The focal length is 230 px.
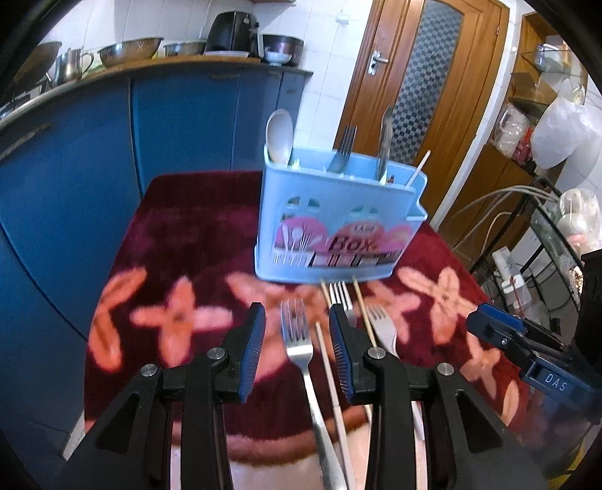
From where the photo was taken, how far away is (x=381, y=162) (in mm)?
235

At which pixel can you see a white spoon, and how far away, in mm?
(280, 137), 205 mm

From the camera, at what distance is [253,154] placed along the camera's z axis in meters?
1.098

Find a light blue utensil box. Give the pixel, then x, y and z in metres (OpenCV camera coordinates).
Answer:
[339, 222], at (0.036, -0.021, 0.218)

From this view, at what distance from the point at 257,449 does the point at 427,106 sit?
166.7 cm

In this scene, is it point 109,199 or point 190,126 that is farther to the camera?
point 190,126

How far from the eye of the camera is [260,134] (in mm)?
1074

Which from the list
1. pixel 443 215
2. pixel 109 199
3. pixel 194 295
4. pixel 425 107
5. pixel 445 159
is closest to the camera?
pixel 194 295

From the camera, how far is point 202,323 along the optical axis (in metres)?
0.203

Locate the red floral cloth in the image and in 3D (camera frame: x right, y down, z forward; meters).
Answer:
(181, 241), at (-0.161, -0.005, 0.282)

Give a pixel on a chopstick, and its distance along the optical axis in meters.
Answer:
[418,169], 0.256 meters

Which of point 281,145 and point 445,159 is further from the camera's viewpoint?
point 445,159

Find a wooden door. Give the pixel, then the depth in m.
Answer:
(422, 86), 1.052 m

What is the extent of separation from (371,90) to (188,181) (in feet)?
4.388

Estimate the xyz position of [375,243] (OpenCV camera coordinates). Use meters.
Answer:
(0.083, -0.002, 0.250)

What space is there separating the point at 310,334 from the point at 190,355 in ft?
0.391

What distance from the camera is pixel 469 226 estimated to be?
1028 mm

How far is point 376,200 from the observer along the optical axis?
0.682ft

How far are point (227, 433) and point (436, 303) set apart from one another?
0.986 ft

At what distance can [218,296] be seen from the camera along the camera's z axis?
232 mm

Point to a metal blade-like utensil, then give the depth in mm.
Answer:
(386,147), 225 mm

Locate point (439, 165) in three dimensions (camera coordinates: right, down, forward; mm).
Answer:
(941, -550, 1309)

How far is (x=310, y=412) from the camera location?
0.159 meters
